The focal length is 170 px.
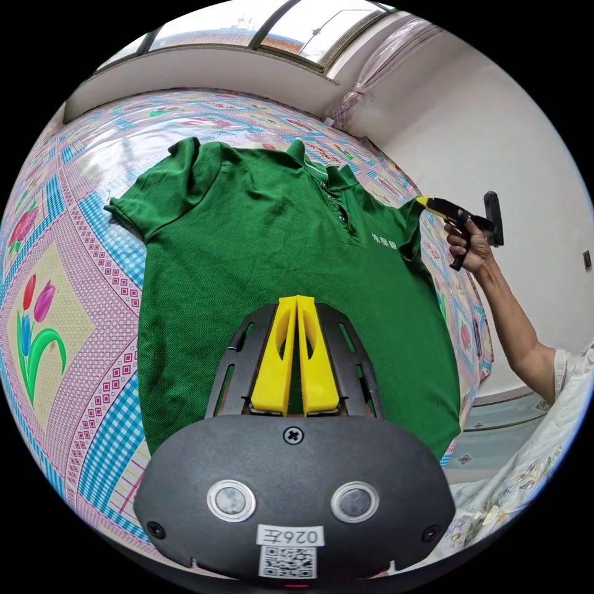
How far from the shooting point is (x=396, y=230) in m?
0.417

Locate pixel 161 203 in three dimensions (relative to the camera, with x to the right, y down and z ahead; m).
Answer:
(-0.167, -0.118, 0.147)

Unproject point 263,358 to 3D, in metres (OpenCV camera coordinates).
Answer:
(-0.018, 0.027, 0.079)

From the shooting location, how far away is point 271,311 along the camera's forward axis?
0.106m

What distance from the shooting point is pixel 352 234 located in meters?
0.294

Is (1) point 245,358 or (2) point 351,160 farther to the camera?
(2) point 351,160

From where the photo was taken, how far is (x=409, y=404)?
20.5 centimetres

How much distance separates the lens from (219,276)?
0.158 meters

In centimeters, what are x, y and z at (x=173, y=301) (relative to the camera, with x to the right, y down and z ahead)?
(-11.2, -0.1, 12.9)

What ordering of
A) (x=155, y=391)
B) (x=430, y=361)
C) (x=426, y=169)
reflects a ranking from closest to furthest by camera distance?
(x=155, y=391), (x=430, y=361), (x=426, y=169)

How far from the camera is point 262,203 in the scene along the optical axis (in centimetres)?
22.1

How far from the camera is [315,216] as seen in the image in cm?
26.4

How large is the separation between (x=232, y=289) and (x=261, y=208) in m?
0.132

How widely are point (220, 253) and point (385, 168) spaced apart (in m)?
1.343

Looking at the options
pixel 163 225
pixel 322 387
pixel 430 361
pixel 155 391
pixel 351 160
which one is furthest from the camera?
pixel 351 160

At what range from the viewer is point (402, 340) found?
9.72 inches

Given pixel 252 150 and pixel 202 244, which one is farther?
pixel 252 150

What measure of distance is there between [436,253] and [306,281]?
717 millimetres

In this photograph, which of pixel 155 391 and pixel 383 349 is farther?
pixel 383 349

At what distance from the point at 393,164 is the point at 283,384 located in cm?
179.7

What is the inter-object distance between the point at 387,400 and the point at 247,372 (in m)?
0.201

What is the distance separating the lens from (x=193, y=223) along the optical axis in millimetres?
163

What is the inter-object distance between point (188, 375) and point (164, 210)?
18.1 cm
